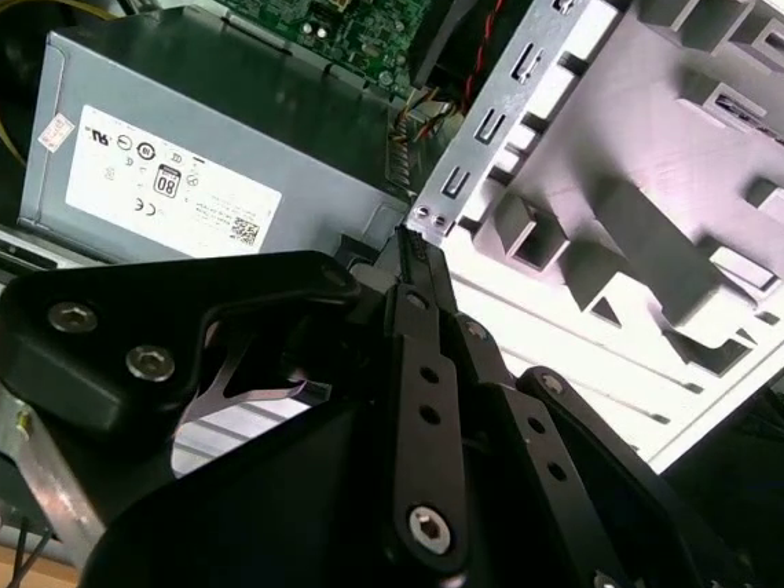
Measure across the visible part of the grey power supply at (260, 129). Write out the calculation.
Physical span ≈ 16.5 cm
Edge pixels: (33, 139), (388, 124)
Apparent span = sqrt((388 - 33)^2 + (139 - 124)^2) = 355 px
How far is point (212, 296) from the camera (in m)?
0.095
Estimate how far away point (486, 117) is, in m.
0.178
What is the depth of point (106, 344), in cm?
7.5
